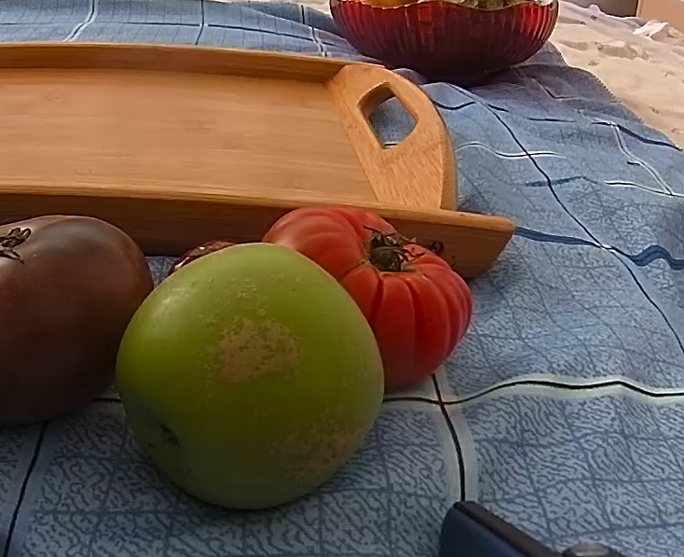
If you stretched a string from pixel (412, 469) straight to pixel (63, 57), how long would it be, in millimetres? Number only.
393
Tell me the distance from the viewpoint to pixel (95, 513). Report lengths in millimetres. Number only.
145
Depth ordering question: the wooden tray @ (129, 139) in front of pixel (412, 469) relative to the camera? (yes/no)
No.
